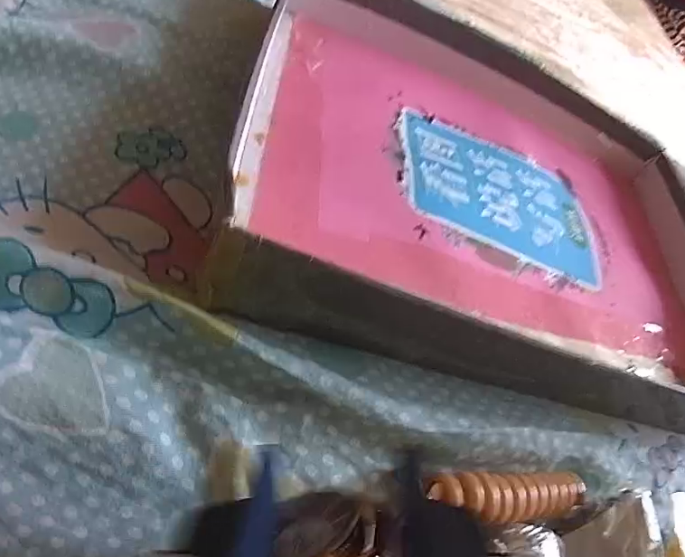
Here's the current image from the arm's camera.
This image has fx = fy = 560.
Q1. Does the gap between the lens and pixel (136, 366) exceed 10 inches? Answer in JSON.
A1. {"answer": false}

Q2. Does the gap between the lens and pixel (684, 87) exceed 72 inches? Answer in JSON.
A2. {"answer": false}

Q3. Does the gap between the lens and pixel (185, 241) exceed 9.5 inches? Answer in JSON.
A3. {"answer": false}

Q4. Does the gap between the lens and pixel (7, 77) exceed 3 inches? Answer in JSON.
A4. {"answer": true}

